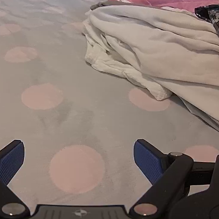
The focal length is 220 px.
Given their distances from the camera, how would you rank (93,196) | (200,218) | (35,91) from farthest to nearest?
1. (35,91)
2. (93,196)
3. (200,218)

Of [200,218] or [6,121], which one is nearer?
[200,218]

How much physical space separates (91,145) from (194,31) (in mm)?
300

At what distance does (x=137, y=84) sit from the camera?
392 millimetres

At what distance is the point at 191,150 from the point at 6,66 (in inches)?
13.70

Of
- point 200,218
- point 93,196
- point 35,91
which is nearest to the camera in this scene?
point 200,218

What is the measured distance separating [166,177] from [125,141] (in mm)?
227

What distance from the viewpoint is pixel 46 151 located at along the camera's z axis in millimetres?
283

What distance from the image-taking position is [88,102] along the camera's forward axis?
0.35 m

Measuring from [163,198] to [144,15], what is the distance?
416mm

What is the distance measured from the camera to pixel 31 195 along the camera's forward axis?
23.8cm

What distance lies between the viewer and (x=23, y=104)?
0.33 meters

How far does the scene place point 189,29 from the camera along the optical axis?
41.1cm

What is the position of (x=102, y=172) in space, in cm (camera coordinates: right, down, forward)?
(-0.7, 7.9, 27.5)

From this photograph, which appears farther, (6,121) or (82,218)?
(6,121)

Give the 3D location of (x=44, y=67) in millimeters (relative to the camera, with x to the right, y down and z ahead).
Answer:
(-119, -77, 396)

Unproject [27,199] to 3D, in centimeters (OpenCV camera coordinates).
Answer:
(-9.1, 10.6, 23.2)

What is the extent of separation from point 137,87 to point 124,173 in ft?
0.55

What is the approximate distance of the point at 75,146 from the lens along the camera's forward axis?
0.968ft

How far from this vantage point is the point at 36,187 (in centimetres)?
24.6

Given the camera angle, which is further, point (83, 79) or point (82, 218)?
point (83, 79)

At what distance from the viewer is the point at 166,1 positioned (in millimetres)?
700

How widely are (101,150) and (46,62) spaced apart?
0.692ft
